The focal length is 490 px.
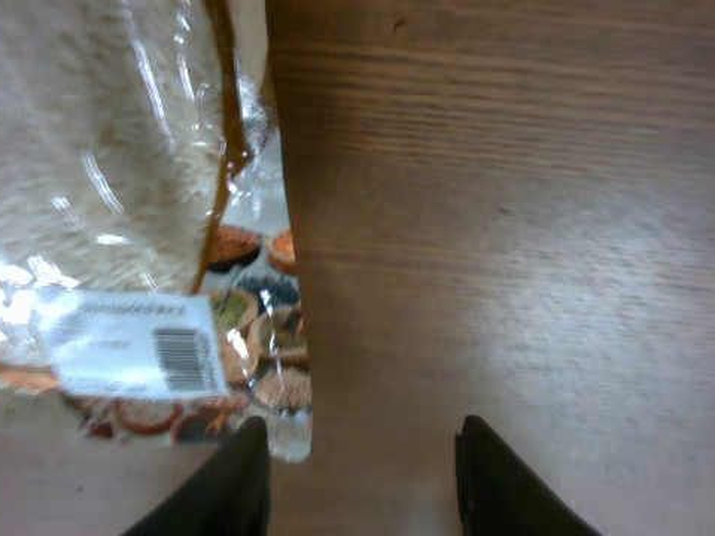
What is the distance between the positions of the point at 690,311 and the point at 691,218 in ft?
0.106

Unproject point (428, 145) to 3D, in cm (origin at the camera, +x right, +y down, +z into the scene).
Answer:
(1.8, -3.1, 12.1)

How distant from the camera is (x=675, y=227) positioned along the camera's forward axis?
129 mm

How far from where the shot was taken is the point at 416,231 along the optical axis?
0.438 ft

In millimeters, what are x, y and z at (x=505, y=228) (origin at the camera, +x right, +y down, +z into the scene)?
(40, -11, 132)

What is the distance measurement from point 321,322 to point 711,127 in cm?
11.5

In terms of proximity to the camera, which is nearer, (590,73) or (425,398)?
(590,73)

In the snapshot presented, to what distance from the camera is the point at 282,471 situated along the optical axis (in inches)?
7.61

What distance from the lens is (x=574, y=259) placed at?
0.446 feet

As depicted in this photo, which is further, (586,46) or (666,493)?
(666,493)

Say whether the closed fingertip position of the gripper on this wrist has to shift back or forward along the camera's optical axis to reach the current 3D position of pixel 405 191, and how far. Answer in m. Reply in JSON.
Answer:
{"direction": "forward", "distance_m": 0.033}

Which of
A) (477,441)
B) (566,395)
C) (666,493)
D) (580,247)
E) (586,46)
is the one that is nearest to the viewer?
(477,441)

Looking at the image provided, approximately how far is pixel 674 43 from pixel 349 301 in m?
0.103

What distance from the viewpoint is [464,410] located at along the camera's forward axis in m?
0.170

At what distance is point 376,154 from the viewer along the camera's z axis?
12.3 centimetres

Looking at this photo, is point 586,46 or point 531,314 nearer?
point 586,46

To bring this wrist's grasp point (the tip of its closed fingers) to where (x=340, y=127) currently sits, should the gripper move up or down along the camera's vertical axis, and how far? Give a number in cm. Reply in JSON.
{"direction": "up", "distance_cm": 6.9}

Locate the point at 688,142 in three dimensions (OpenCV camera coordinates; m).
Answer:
(0.081, -0.031, 0.117)

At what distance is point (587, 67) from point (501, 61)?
0.020 metres

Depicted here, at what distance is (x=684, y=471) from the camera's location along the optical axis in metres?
0.180

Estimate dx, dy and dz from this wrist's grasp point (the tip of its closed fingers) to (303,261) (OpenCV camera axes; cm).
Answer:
(-1.5, -3.6, 4.6)

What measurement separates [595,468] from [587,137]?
13.0cm

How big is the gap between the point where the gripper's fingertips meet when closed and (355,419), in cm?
8.2

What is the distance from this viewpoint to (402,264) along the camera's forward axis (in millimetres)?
139

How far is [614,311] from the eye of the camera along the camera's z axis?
0.144 m

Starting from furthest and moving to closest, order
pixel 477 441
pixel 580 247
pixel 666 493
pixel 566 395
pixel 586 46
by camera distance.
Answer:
1. pixel 666 493
2. pixel 566 395
3. pixel 580 247
4. pixel 586 46
5. pixel 477 441

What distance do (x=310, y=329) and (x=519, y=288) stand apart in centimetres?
6.5
